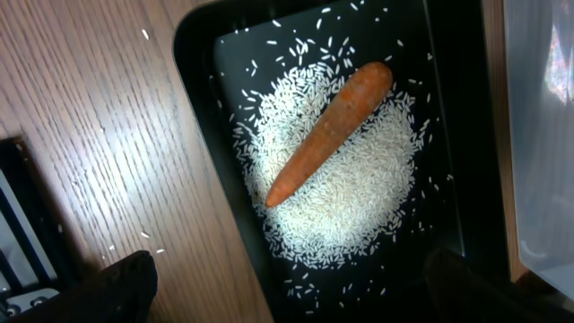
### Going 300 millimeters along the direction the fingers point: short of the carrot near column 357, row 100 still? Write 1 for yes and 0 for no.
0

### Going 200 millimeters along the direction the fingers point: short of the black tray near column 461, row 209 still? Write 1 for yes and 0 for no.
0

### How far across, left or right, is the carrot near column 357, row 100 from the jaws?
1.8 inches to the right

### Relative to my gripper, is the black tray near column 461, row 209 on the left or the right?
Right

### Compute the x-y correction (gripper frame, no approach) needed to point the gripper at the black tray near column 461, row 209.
5.9 inches to the right and 3.0 inches down

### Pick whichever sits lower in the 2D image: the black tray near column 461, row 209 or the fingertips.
The fingertips

